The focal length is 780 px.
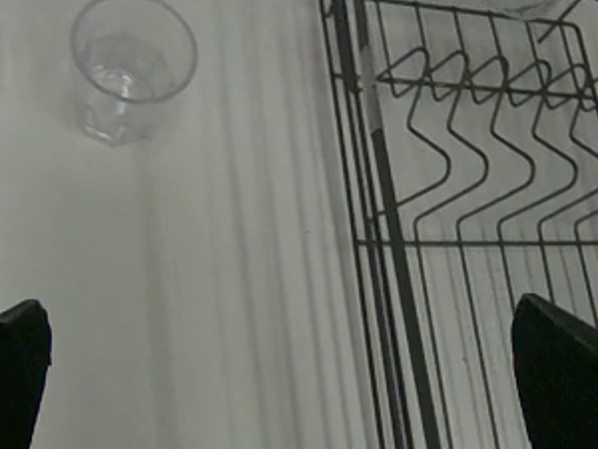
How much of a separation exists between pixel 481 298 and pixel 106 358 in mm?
233

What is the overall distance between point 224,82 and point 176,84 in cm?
6.6

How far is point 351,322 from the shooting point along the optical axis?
17.90 inches

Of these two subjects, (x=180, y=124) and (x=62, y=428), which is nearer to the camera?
(x=62, y=428)

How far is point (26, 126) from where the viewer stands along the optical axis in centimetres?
42.2

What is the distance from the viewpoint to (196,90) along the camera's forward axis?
0.47 meters

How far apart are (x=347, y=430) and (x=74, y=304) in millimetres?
163

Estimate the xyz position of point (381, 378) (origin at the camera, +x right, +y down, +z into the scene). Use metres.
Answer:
(0.047, 0.088, 0.450)

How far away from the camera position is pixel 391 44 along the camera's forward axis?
532mm

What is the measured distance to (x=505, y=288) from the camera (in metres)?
0.50

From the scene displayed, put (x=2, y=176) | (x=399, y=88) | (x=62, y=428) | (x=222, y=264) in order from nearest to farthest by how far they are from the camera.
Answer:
(x=62, y=428), (x=2, y=176), (x=222, y=264), (x=399, y=88)

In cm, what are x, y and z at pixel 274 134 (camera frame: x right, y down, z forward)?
(-1.5, -5.5, 47.7)

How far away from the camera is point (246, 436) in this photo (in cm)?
41.1

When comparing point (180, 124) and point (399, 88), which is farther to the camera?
point (399, 88)

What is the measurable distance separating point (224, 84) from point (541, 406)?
37.3 centimetres

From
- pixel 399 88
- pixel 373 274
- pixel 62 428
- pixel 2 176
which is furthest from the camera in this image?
pixel 399 88

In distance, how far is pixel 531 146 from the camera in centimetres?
54.9

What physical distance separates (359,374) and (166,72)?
0.657ft

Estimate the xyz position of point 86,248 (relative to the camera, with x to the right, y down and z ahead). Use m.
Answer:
(-0.113, 0.013, 0.412)

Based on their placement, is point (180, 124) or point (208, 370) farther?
point (180, 124)

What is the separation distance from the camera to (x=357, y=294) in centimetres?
46.2

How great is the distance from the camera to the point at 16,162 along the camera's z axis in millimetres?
414

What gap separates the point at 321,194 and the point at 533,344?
0.34 metres
